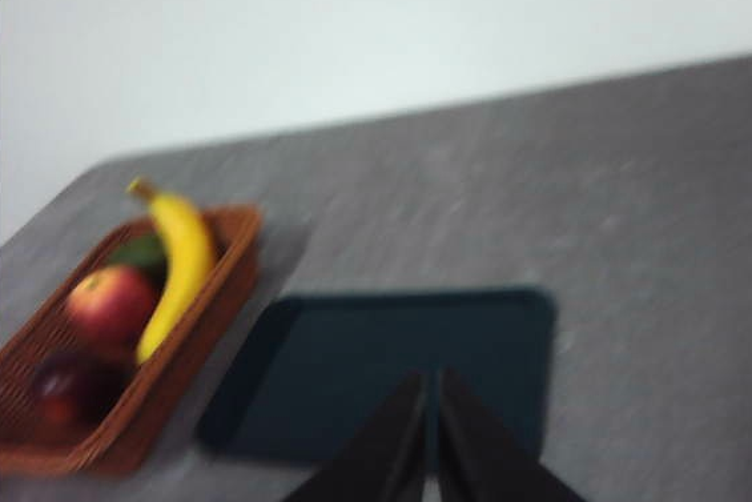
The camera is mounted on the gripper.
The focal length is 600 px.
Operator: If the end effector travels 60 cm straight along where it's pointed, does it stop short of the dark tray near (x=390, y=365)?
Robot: Nope.
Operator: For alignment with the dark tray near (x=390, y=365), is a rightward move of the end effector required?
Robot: Nope.
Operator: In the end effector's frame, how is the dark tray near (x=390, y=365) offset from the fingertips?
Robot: 3.0 cm left, 18.3 cm down and 29.4 cm forward.
